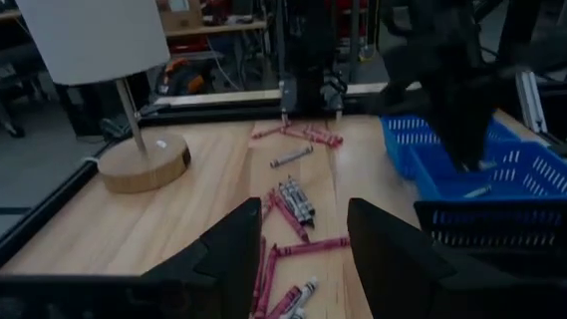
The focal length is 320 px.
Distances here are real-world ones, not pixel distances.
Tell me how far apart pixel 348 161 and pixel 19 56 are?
370.6 cm

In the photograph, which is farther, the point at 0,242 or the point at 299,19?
the point at 299,19

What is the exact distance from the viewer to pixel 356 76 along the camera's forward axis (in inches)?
125.97

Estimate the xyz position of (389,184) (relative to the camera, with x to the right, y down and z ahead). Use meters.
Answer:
(0.142, 0.034, 0.438)

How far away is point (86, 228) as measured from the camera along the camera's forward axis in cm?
40.8

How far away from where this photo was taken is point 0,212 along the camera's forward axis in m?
1.88

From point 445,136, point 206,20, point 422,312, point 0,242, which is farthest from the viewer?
point 206,20

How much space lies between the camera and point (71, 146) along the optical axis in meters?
2.62

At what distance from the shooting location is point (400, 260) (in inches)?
2.84

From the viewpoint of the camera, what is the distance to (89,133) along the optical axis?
9.106ft

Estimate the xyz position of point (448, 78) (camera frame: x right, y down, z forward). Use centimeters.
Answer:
(15.2, -7.5, 29.7)

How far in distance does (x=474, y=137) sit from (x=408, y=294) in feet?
0.93

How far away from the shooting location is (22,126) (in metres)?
3.10

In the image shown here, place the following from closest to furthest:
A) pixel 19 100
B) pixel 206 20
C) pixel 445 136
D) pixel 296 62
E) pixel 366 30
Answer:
pixel 445 136 < pixel 296 62 < pixel 206 20 < pixel 366 30 < pixel 19 100

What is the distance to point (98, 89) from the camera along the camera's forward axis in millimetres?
2604

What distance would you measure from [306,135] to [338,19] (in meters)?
2.74

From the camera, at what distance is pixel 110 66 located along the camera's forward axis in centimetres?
39.2

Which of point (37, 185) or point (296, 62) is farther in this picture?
point (37, 185)

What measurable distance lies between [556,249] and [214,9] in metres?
2.85

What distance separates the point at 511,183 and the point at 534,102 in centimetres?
22.5

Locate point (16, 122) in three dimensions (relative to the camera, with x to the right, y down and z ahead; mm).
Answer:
(-2708, -378, 3192)

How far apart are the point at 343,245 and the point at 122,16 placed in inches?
14.82
